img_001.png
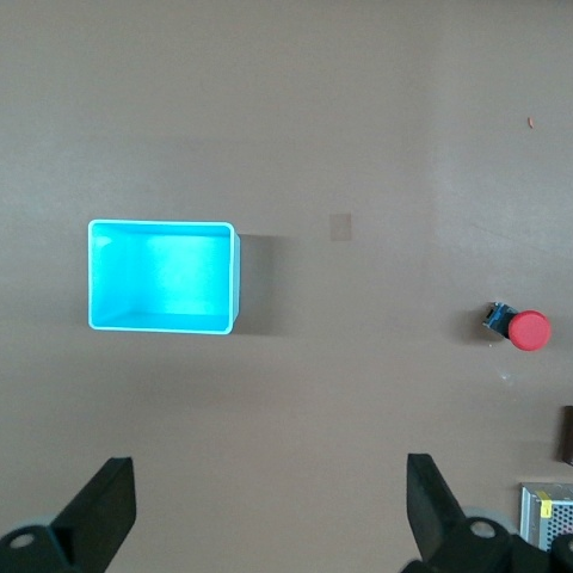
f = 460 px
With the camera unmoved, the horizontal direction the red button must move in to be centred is left.
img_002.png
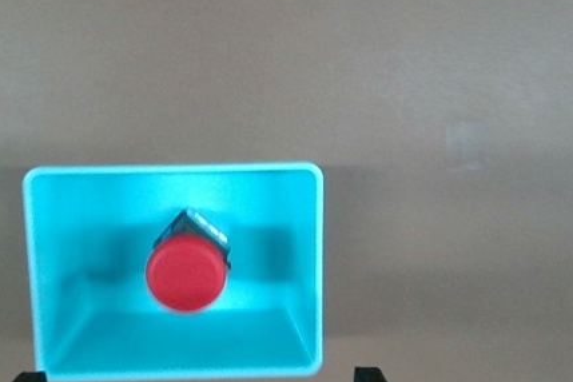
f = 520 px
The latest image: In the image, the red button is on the left.
